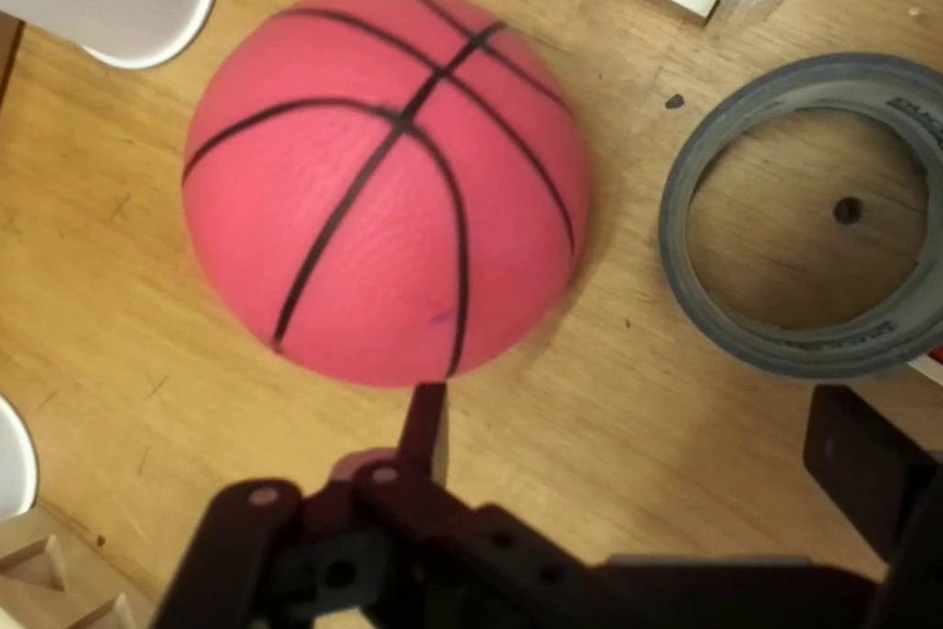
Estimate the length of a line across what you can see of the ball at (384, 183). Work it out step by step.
Physical size ≈ 11.5 cm
Edges: (256, 31), (517, 341)
Size in the image = √((517 - 256)² + (341 - 31)²) = 405 px
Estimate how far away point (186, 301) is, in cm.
30.7
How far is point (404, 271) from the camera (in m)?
0.177
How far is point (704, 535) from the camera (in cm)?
25.8
